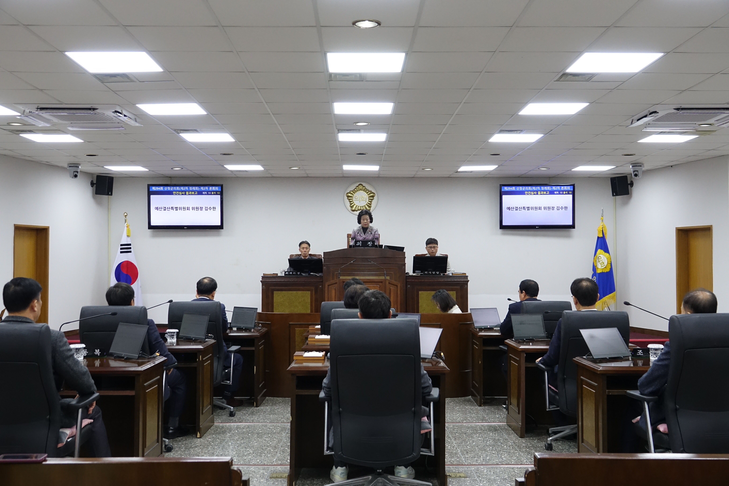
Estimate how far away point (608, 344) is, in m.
5.888
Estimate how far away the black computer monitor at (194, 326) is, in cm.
724.3
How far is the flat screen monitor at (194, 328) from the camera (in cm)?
724.3
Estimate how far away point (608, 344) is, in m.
5.888
